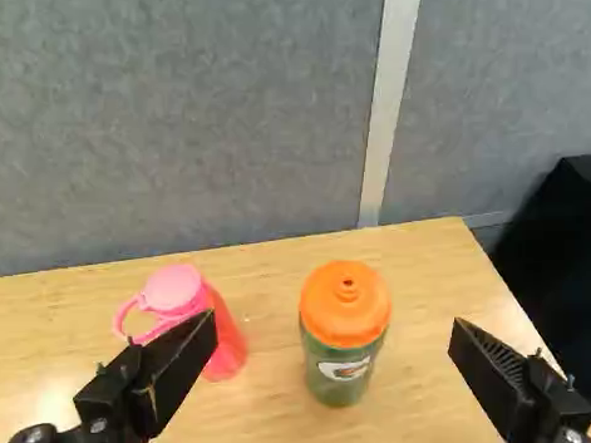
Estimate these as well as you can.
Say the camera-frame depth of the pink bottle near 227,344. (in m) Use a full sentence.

From the lens, the pink bottle near 227,344 is about 0.330 m away.

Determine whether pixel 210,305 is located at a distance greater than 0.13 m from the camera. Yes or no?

Yes

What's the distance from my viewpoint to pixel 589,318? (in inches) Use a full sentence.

In camera coordinates, pixel 589,318 has a depth of 17.5 in.

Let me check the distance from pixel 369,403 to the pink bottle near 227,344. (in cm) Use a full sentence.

The 3D distance between pixel 369,403 and the pink bottle near 227,344 comes to 18.5 cm.

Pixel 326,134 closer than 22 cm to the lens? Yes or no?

No

